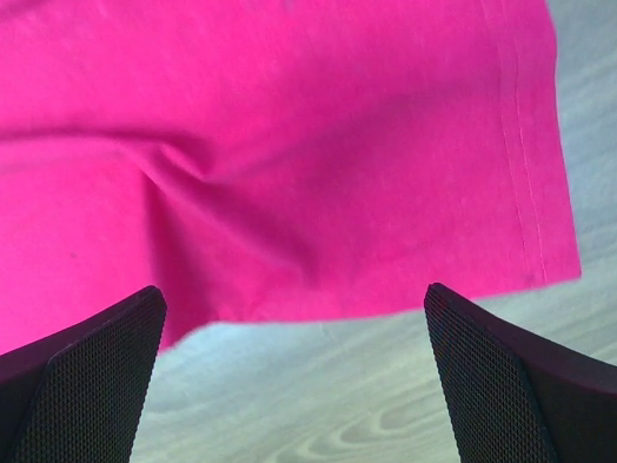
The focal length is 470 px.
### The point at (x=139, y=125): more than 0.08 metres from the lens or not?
Yes

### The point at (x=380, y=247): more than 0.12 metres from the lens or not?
Yes

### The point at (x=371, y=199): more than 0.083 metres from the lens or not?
Yes

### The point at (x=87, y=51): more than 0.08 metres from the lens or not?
Yes

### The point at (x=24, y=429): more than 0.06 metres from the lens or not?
Yes

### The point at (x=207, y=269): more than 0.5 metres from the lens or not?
No

